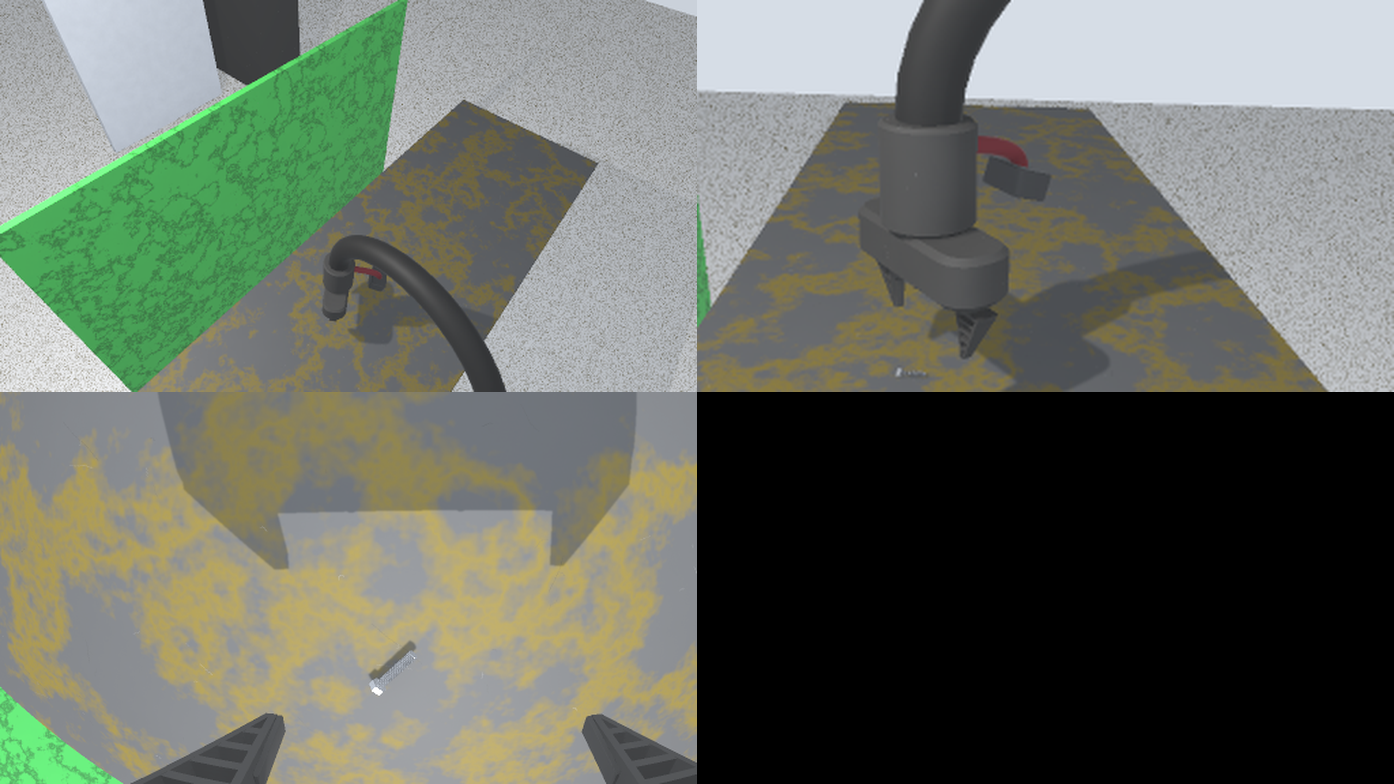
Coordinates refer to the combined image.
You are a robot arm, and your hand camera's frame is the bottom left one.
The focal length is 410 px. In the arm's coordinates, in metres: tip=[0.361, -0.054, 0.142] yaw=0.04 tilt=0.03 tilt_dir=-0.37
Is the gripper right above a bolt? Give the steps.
Bolt: at (393, 673)
Where the gripper would land: (428, 648)
Error right in the image ≈ -0.014 m
Error up in the image ≈ -0.008 m
Image right, in the arm's axes = (cos(yaw), sin(yaw)) = (cos(0.04), sin(0.04)) = (0.999, 0.040)
Image up, in the arm's axes = (-sin(yaw), cos(yaw)) = (-0.040, 0.999)
Move = error right · image right + error up · image up = -0.014 · (0.999, 0.040) + (-0.008) · (-0.040, 0.999) = (-0.014, -0.009) m
Goal = tip + move = (0.361, -0.054) + (-0.014, -0.009) = (0.347, -0.063) m
Length of the move = √((-0.014)² + (-0.009)²) = 0.017 m
Lined up (within 0.02 m)? 0.017 < 0.02, so yes
